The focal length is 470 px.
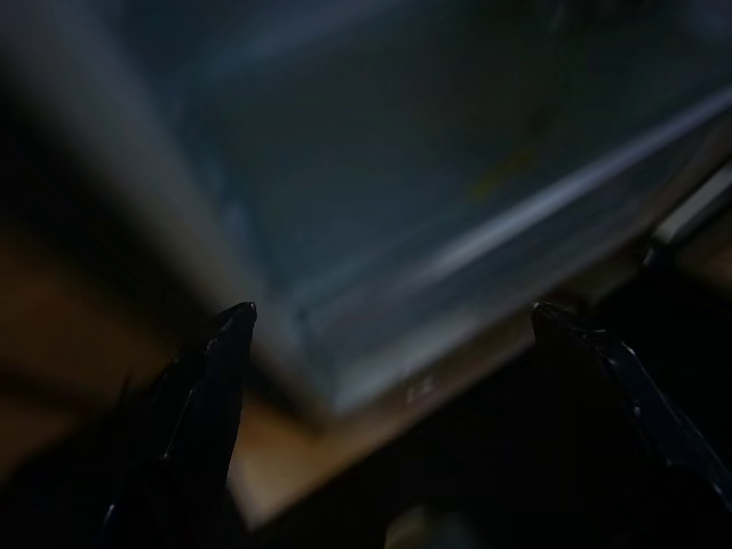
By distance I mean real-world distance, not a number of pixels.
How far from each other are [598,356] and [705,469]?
0.021 m

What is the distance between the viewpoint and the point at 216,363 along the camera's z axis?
0.083m

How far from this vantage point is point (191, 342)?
8.4cm

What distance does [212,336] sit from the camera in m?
0.085

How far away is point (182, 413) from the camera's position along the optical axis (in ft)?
0.228

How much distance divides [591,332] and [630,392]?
14mm

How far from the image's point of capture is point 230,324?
0.092 m

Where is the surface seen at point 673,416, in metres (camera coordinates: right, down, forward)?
(0.046, 0.022, 0.069)

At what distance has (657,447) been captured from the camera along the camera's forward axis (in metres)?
0.067

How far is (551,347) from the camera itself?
9.6cm

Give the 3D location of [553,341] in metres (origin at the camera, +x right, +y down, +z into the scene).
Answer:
(0.039, 0.015, 0.095)

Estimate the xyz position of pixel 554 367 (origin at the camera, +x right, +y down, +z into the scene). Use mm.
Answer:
(39, 20, 95)

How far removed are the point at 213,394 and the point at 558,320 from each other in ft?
0.219

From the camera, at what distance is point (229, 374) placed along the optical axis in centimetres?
8.9

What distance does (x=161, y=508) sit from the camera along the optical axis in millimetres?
65

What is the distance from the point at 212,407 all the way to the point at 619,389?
67mm
